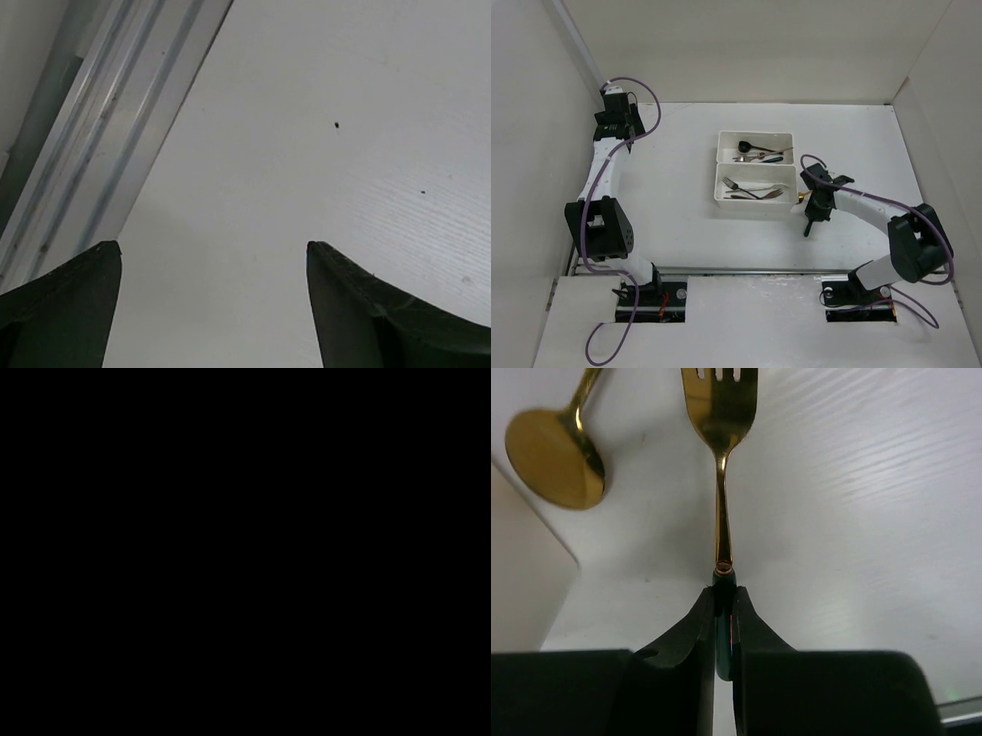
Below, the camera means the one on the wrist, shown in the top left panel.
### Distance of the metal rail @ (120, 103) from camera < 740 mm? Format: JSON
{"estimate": true}

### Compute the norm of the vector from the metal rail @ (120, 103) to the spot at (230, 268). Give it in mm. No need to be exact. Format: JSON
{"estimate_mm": 165}

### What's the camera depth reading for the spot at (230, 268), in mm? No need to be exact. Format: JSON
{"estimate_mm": 342}

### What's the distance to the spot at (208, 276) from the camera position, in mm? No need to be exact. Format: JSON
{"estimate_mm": 343}

